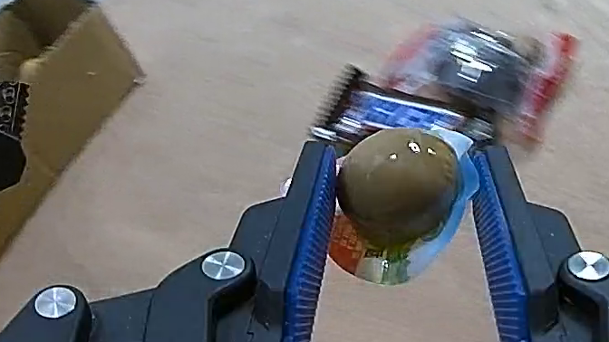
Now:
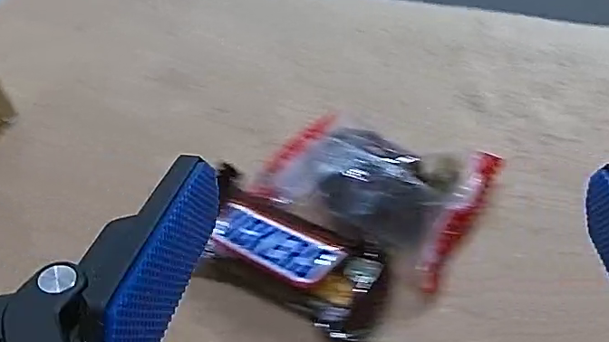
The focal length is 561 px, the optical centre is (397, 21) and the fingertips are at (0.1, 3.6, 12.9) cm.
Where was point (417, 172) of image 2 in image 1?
[511, 49]
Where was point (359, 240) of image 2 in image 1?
[471, 106]
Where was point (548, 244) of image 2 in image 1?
out of view
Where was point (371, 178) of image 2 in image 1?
[476, 55]
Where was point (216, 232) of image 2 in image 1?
[355, 115]
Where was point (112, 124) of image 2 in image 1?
[240, 65]
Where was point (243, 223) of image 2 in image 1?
[379, 106]
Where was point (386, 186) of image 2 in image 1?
[490, 59]
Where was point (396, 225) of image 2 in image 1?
[500, 90]
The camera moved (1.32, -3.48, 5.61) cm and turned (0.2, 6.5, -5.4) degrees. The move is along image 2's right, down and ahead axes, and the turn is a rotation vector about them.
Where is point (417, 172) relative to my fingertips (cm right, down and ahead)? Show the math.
Same point in image 1: (511, 49)
Lens distortion: small
Without the rotation = (511, 49) rotated by (-0.2, -6.5, 5.4) degrees = (443, 58)
Parallax in y = 58 − 172 = -114 px
Pixels from centre = 58 − 21 = 37 px
Depth = (focal length × move down − pixels from centre × move ahead) ÷ parallax = (561 × (-3.48) − 37 × 5.61) ÷ (-114) = (-1952.28 − 207.57) ÷ (-114) = -2159.85 ÷ (-114) = 18.9 cm
Right of the camera = (x − centre x) × depth ÷ focal length = (417 − 397) × 18.9 ÷ 561 = 0.7 cm
Down from the camera = (y − centre y) × depth ÷ focal length = (172 − 21) × 18.9 ÷ 561 = 5.1 cm
Offset = (right, down, depth) − fingertips = (0.7, 5.1, 18.9) − (0.1, 3.6, 12.9) = (0.6, 1.5, 6.0) cm
Between the fingers? no
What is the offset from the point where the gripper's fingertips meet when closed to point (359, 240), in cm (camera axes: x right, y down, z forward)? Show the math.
Same point in image 1: (471, 106)
Lens distortion: too large to triangulate
Depth ≈ 17.1 cm
Right of the camera ≈ -1.2 cm
Down from the camera ≈ 7.1 cm
Offset = (right, down, depth) − fingertips = (-1.2, 7.1, 17.1) − (0.1, 3.6, 12.9) = (-1.3, 3.5, 4.2) cm
Between the fingers? no
